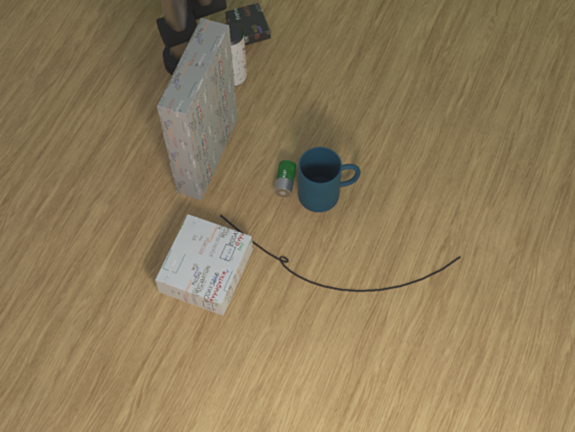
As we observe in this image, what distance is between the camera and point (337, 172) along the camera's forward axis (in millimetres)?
1620

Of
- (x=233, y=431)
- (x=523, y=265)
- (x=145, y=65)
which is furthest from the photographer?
(x=145, y=65)

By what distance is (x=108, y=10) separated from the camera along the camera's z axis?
6.125ft

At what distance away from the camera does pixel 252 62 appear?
180.3cm

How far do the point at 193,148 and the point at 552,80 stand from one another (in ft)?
2.469

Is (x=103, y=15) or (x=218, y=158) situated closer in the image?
(x=218, y=158)

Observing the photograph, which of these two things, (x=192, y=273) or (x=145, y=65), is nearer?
(x=192, y=273)

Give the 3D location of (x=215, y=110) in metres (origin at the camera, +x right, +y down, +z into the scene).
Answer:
(-0.126, -0.183, 1.563)

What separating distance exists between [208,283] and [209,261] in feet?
0.132

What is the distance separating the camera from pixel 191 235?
156.2 cm

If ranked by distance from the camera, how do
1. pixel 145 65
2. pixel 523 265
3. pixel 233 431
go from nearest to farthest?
pixel 233 431 → pixel 523 265 → pixel 145 65

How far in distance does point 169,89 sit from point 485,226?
2.041 ft

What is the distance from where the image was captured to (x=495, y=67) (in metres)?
1.796

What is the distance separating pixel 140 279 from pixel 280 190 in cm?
29.8

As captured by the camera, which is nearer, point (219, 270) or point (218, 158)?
point (219, 270)

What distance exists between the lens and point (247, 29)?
5.937 ft

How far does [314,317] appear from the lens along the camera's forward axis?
154.9cm

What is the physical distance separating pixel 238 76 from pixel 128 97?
0.220m

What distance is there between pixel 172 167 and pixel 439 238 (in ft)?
1.617

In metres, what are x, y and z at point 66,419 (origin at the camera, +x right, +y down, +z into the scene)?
(-0.361, 0.332, 1.467)

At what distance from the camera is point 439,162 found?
1693 mm

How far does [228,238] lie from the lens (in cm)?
155.9

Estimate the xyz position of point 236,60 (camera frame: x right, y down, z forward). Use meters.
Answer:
(-0.096, -0.294, 1.704)
